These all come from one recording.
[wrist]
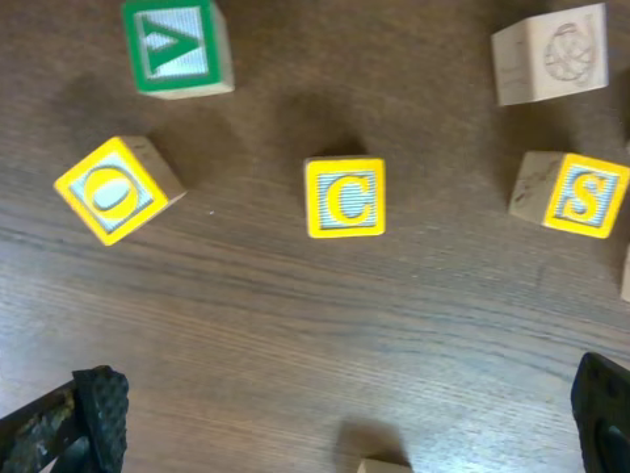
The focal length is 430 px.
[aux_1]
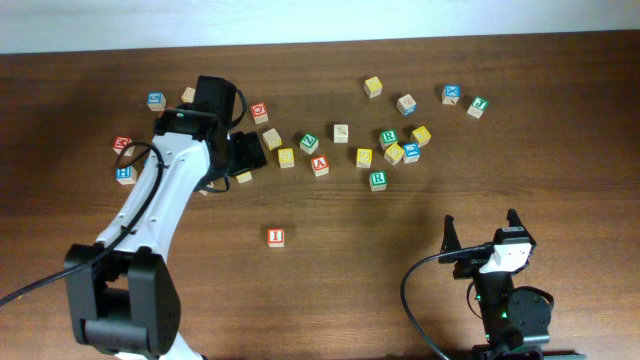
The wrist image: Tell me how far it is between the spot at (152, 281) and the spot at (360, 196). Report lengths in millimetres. 106
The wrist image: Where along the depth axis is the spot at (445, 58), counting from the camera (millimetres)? 184
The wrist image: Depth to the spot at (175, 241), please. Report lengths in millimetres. 198
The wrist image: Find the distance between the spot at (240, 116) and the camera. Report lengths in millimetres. 187
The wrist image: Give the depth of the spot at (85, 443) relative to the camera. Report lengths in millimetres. 81
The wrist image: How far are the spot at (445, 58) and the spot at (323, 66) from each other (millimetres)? 54
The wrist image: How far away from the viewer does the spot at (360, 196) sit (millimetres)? 166
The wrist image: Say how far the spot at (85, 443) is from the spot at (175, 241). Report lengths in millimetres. 124
